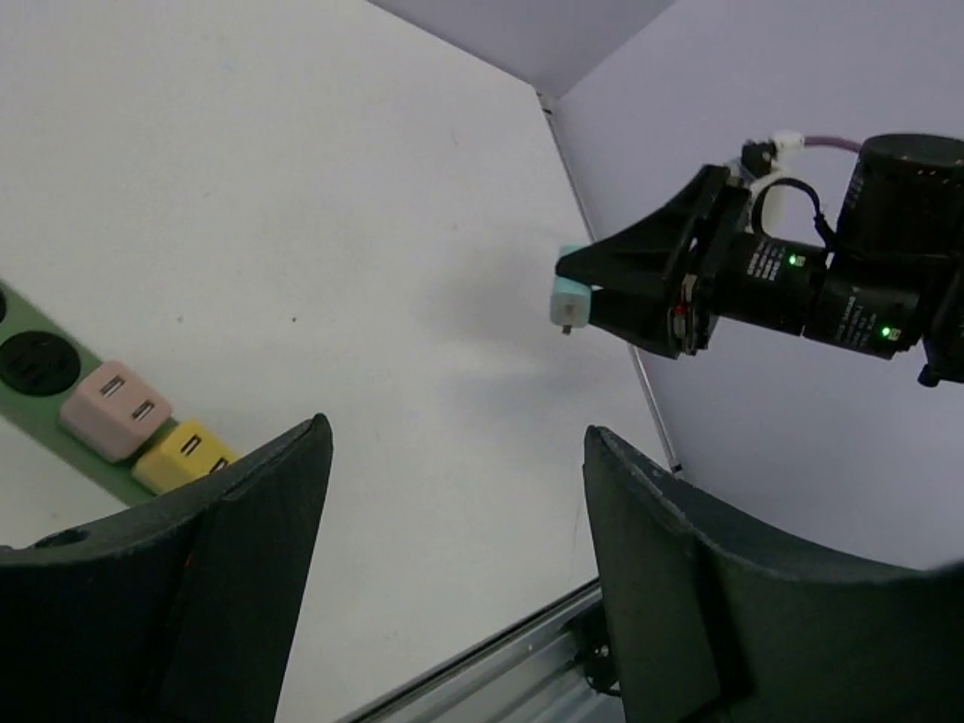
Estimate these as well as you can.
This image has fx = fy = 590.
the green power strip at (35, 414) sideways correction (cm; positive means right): -22
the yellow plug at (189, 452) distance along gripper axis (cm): 7
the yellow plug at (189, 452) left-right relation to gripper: left
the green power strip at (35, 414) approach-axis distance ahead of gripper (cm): 9
